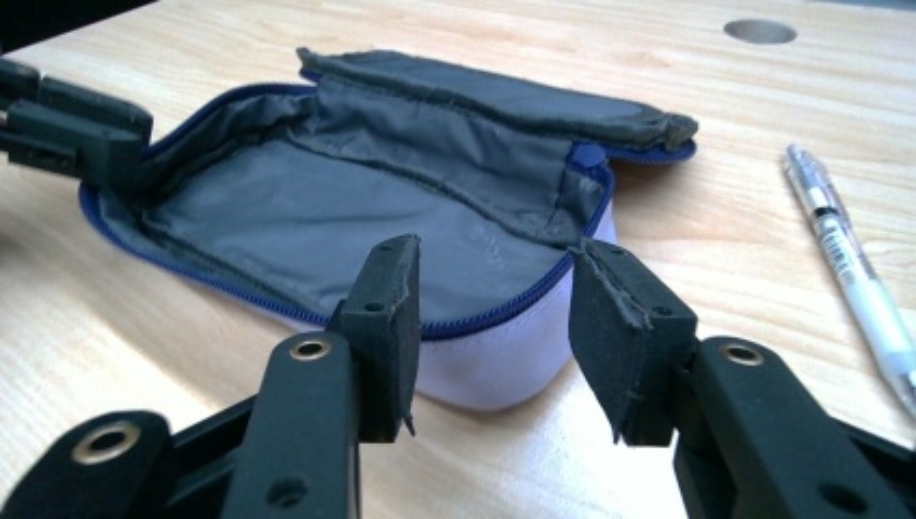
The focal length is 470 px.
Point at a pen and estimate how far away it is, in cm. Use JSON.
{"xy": [867, 295], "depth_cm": 16.8}
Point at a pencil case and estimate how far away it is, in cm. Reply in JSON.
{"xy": [443, 152], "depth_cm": 22.9}
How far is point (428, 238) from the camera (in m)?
0.20
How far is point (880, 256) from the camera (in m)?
0.19
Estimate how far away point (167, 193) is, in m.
0.23
